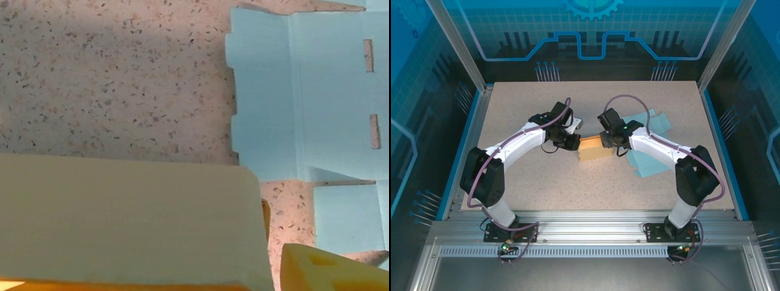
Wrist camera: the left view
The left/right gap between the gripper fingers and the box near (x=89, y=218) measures 3.1 cm left.
